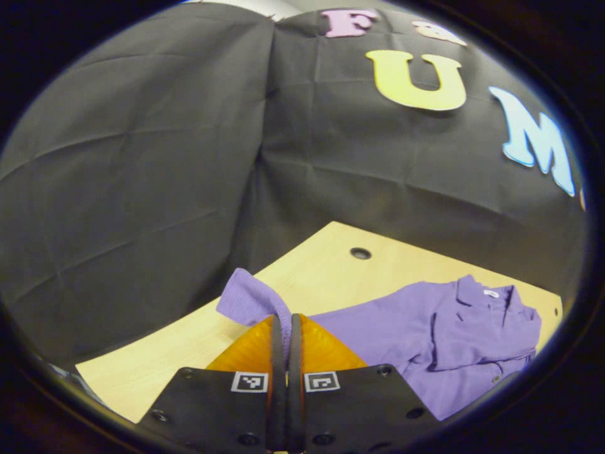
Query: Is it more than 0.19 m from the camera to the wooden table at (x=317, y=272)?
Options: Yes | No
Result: Yes
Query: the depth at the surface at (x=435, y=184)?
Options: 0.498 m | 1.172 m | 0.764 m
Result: 0.498 m
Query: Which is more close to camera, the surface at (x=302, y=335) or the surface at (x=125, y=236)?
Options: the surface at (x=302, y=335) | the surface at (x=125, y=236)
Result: the surface at (x=302, y=335)
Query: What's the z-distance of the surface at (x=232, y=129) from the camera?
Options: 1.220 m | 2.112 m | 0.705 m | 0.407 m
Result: 0.705 m
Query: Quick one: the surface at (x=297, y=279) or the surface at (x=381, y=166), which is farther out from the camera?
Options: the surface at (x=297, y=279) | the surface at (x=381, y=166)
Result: the surface at (x=381, y=166)
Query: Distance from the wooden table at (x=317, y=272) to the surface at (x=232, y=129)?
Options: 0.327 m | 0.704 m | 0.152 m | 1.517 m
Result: 0.704 m
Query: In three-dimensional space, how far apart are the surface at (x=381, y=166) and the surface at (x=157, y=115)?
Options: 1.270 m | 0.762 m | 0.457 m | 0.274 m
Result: 0.762 m
